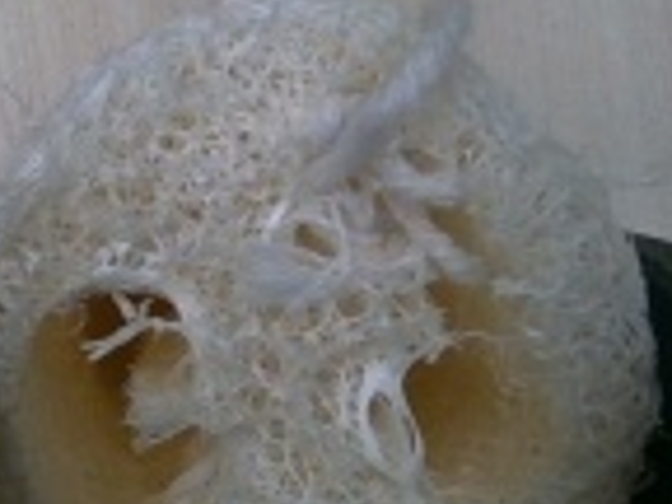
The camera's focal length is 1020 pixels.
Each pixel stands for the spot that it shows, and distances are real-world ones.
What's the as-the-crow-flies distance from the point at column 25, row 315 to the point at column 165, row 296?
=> 0.010 metres
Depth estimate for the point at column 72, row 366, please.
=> 0.072 metres
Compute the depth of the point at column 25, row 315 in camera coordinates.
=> 0.068 metres
